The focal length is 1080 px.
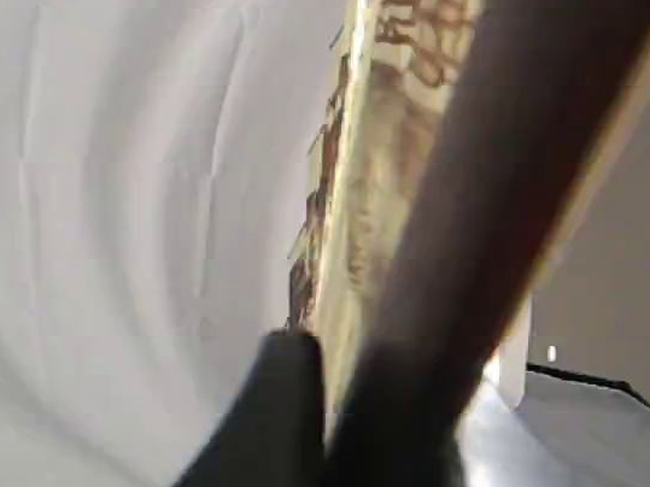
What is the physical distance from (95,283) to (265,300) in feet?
0.948

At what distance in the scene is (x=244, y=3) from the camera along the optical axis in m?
1.452

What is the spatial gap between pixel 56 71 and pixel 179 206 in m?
0.323

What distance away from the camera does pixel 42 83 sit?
4.915 ft

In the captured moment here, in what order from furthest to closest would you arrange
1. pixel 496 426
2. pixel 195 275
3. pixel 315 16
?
pixel 195 275 > pixel 315 16 > pixel 496 426

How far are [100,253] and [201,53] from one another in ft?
1.412

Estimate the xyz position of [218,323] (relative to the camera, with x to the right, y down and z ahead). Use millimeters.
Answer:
(-186, 140, 1932)

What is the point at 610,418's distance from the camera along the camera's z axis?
97.69 inches

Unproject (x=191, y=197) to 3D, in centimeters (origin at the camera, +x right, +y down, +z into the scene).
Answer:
(-20.9, -7.3, 170.1)

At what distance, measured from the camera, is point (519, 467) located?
3.47 inches

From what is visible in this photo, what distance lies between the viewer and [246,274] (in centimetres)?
183.8

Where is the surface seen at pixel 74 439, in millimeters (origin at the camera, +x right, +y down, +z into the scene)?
(-470, 365, 2095)

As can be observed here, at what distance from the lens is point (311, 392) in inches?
4.08

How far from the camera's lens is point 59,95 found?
1.518 metres

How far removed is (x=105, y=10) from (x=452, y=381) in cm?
140.6

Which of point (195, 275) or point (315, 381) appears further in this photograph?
point (195, 275)

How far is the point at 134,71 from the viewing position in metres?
1.507

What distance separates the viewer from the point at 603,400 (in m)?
2.499

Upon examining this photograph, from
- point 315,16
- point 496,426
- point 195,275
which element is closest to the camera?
point 496,426

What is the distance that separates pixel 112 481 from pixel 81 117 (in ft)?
3.037

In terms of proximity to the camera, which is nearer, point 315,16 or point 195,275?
point 315,16

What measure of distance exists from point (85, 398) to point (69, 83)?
0.723m
